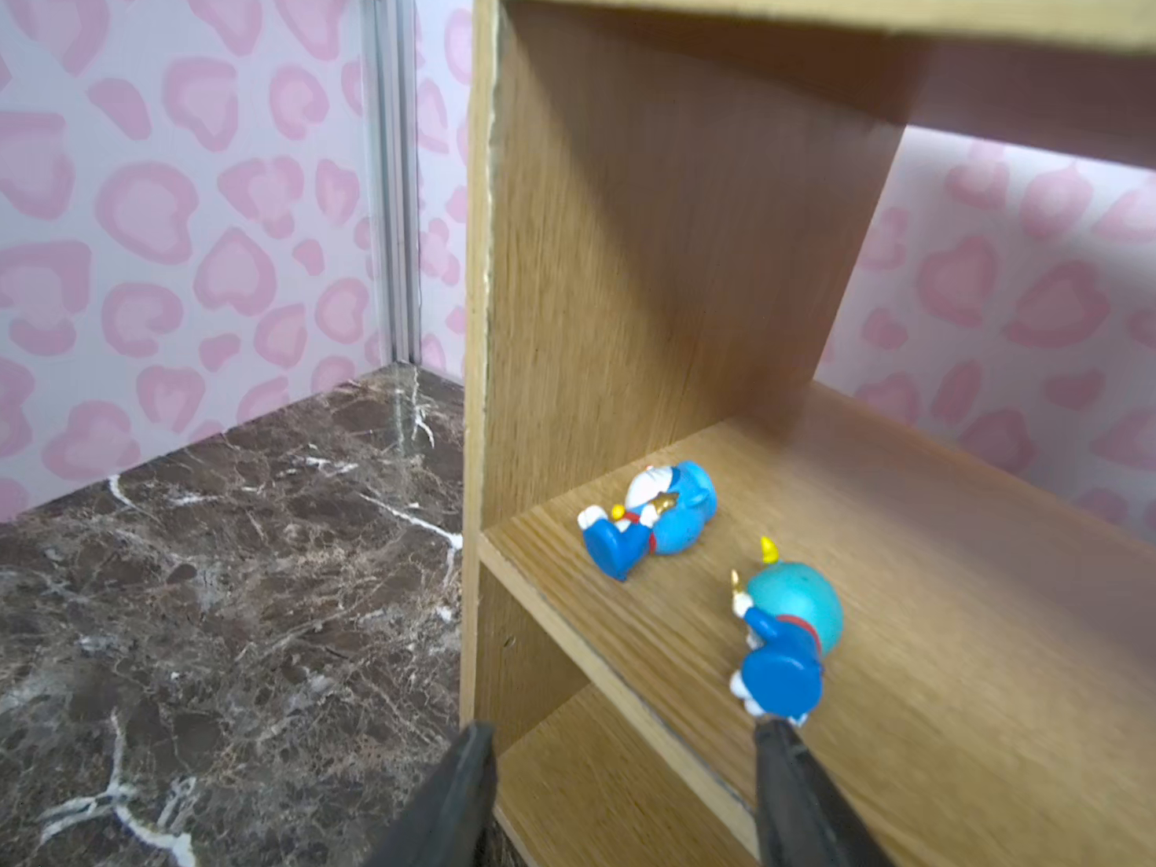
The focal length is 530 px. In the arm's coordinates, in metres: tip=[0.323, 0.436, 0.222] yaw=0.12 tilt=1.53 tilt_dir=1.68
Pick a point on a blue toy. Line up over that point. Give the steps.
Blue toy: at (662, 516)
Where the gripper would land: (602, 860)
Error right in the image ≈ 0.014 m
Error up in the image ≈ 0.083 m
Image right, in the arm's axes = (cos(yaw), sin(yaw)) = (cos(0.12), sin(0.12)) = (0.993, 0.120)
Image up, in the arm's axes = (-sin(yaw), cos(yaw)) = (-0.120, 0.993)
Move = error right · image right + error up · image up = 0.014 · (0.993, 0.120) + 0.083 · (-0.120, 0.993) = (0.004, 0.084) m
Goal = tip + move = (0.323, 0.436) + (0.004, 0.084) = (0.327, 0.520) m
Length of the move = √(0.004² + 0.084²) = 0.084 m
Already lined up (within 0.02 m)? 0.084 ≥ 0.02, so no
